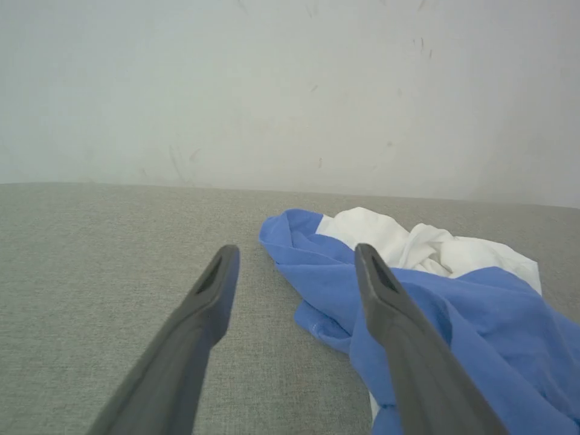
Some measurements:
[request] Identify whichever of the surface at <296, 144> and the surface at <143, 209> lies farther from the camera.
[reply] the surface at <296, 144>
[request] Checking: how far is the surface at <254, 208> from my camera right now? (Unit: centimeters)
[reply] 36.8 cm
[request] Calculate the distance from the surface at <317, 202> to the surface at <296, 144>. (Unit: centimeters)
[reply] 17.5 cm
